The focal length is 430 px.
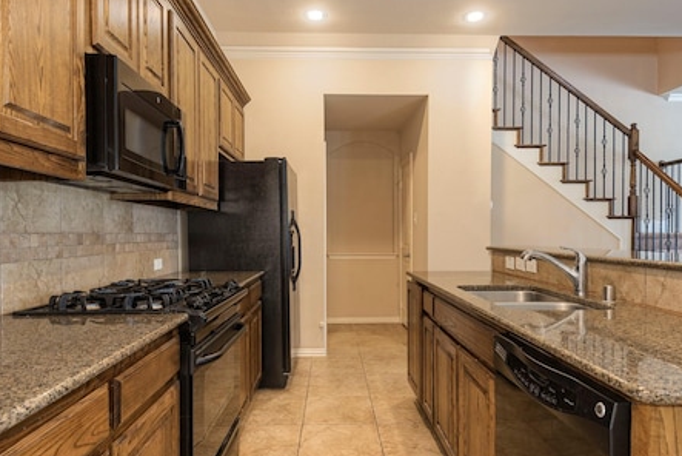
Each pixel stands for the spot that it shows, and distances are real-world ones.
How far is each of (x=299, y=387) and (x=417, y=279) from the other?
53.2 inches

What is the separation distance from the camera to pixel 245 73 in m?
4.10

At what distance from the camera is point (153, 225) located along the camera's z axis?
2828 millimetres

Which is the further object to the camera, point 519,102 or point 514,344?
point 519,102

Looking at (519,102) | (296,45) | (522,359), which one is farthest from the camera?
(519,102)

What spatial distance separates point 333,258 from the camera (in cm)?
568

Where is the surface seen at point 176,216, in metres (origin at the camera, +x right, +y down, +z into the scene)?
(-1.24, -0.08, 3.27)

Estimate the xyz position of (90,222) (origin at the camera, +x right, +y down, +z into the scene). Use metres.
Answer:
(-1.20, -0.02, 2.08)

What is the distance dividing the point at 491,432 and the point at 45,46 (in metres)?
1.86

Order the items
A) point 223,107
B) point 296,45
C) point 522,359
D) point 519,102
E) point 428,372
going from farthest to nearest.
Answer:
point 519,102
point 296,45
point 223,107
point 428,372
point 522,359

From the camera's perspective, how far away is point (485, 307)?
63.7 inches

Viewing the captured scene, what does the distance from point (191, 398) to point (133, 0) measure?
5.20ft

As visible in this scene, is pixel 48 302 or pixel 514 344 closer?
pixel 514 344

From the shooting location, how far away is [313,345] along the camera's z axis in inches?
161

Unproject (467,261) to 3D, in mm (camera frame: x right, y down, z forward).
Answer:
(1219, 324, 4173)

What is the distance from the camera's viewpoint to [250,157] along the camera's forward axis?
410cm

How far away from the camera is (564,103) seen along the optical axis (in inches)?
226

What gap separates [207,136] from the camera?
9.09 ft

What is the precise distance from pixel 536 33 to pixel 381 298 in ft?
11.2

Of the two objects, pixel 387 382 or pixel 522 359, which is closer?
pixel 522 359

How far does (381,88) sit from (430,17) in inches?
29.5

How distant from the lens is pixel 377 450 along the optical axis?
2.37m

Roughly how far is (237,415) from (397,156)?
13.5 feet
